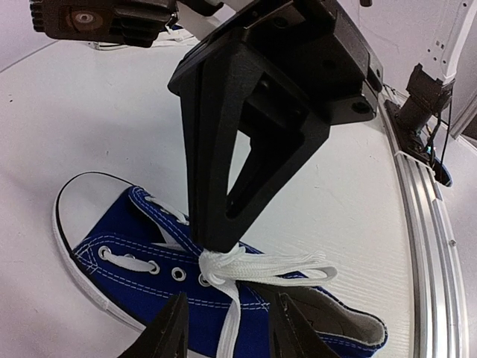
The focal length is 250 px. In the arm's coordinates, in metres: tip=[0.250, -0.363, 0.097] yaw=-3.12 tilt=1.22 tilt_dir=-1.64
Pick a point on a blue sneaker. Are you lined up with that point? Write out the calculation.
Blue sneaker: pixel (127, 272)
Spot straight below the gripper: (211, 325)
Offset right in the picture ≈ -0.055 m
Offset up in the picture ≈ 0.027 m
Picture right, in the arm's axes = (cos(yaw), sin(yaw)) = (cos(-3.12), sin(-3.12)) = (-1.000, -0.022)
Picture up, in the arm's axes = (-sin(yaw), cos(yaw)) = (0.022, -1.000)
Move = offset right × picture right + offset up × picture up = -0.055 × (-1.000, -0.022) + 0.027 × (0.022, -1.000) = (0.056, -0.026) m
Goal = tip + move = (0.250, -0.363) + (0.056, -0.026) = (0.306, -0.389) m
Length of the move = √(0.056² + (-0.026)²) = 0.062 m
Lined up (within 0.02 m)? 0.062 ≥ 0.02, so no
